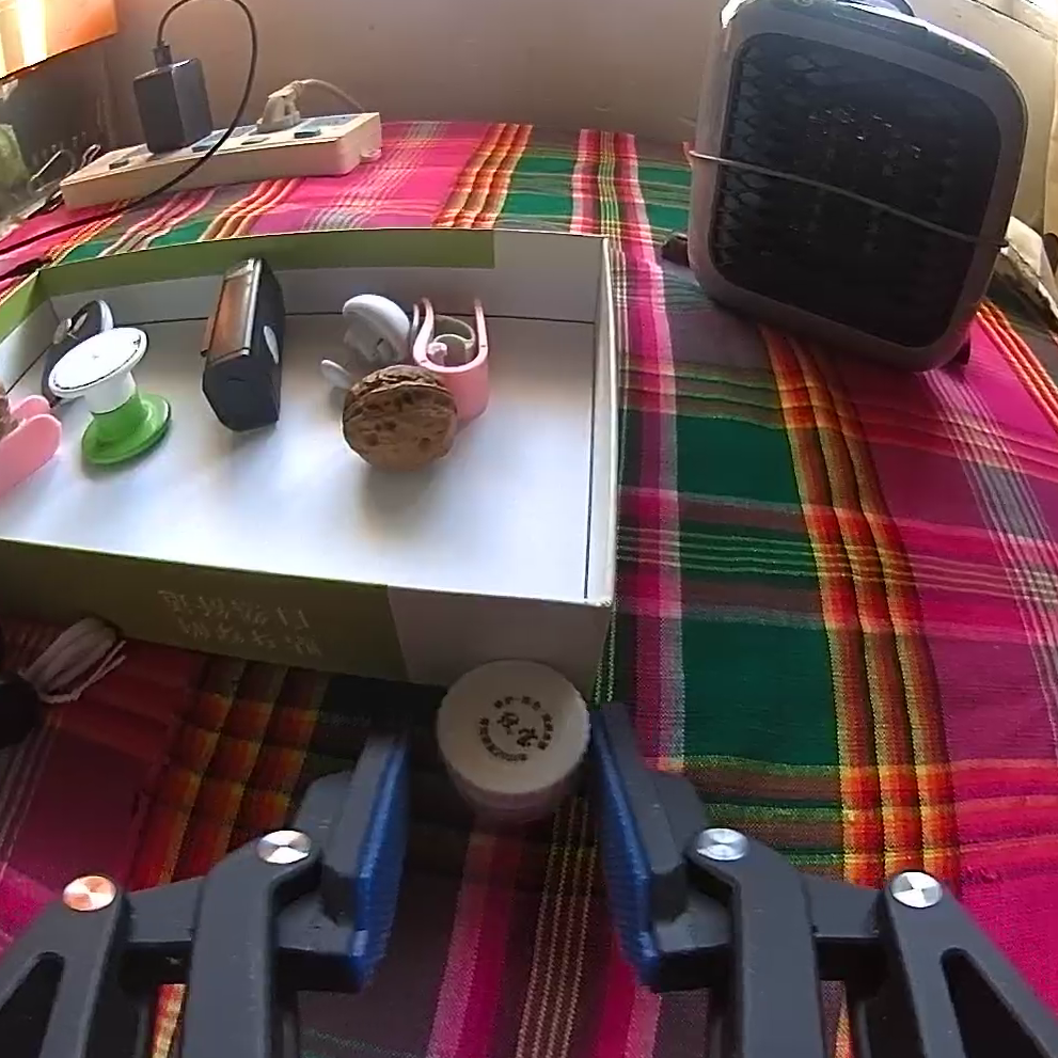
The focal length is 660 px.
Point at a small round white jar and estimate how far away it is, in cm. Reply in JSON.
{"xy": [512, 738], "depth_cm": 11.0}
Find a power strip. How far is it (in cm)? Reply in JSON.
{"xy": [222, 156], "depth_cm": 34.8}
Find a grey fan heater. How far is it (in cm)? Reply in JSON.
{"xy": [857, 183], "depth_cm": 16.4}
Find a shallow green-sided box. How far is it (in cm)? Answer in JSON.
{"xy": [243, 626], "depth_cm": 12.5}
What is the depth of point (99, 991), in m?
0.050
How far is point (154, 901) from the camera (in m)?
0.068
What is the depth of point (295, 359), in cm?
21.1
